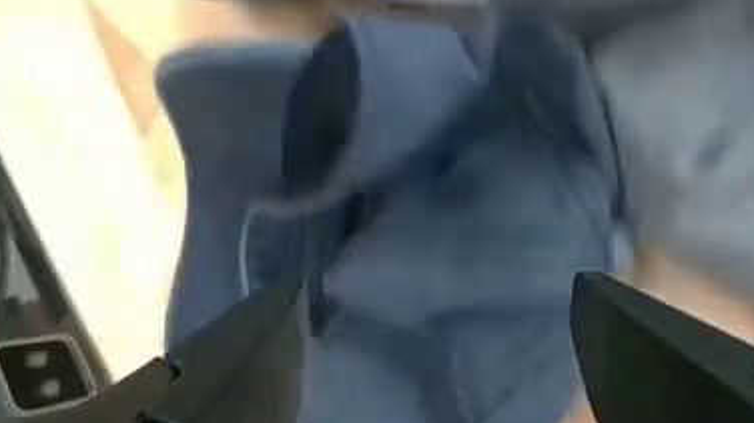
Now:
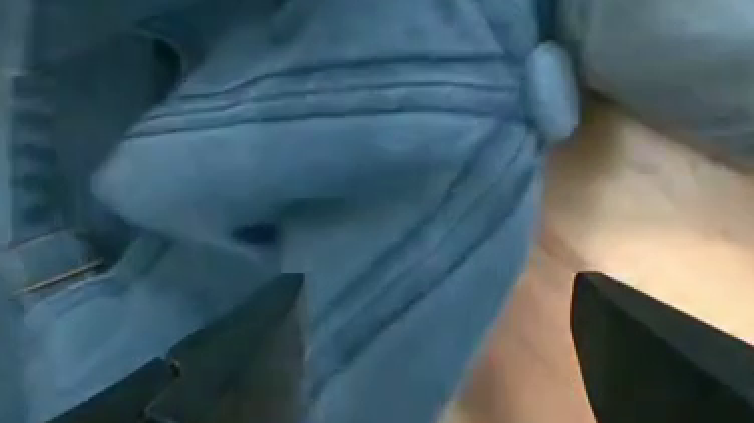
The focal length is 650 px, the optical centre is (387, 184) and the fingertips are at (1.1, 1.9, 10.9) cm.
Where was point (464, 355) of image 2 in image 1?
[571, 401]
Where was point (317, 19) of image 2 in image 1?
[478, 196]
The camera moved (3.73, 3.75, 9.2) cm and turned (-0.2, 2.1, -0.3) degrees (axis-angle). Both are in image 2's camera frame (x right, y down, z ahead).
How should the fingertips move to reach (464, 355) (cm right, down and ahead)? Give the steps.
Match in image 1: (571, 401)
Lens distortion: small
Without the rotation = (571, 401) rotated by (0.2, -2.1, 0.3) degrees = (544, 397)
Shift in x = 544 - 464 = 80 px
Pixels from centre = 544 - 387 = 157 px
Depth = (focal length · move right - pixels from centre · move ahead) / shift = (650 · 3.73 - 157 · 9.2) / 80 = (2424.5 - 1444.4) / 80 = 980.1 / 80 = 12.3 cm
Right of the camera = (x - centre x) · depth / focal length = (464 - 387) · 12.3 / 650 = 1.5 cm
Down from the camera = (y - centre y) · depth / focal length = (355 - 184) · 12.3 / 650 = 3.2 cm
Offset = (right, down, depth) - fingertips = (1.5, 3.2, 12.3) - (1.1, 1.9, 10.9) = (0.4, 1.3, 1.4) cm
Between the fingers? maybe
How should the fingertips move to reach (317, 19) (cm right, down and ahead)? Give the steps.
Match in image 1: (478, 196)
Lens distortion: small
Without the rotation = (478, 196) rotated by (0.2, -2.1, 0.3) degrees = (454, 194)
Shift in y = 194 - 19 = 175 px
Pixels from centre = 194 - 184 = 10 px
Depth = (focal length · move down - pixels from centre · move ahead) / shift = (650 · 3.75 - 10 · 9.2) / 175 = (2437.5 - 92) / 175 = 2345.5 / 175 = 13.4 cm
Right of the camera = (x - centre x) · depth / focal length = (317 - 387) · 13.4 / 650 = -1.4 cm
Down from the camera = (y - centre y) · depth / focal length = (19 - 184) · 13.4 / 650 = -3.4 cm
Offset = (right, down, depth) - fingertips = (-1.4, -3.4, 13.4) - (1.1, 1.9, 10.9) = (-2.5, -5.3, 2.5) cm
Between the fingers? no
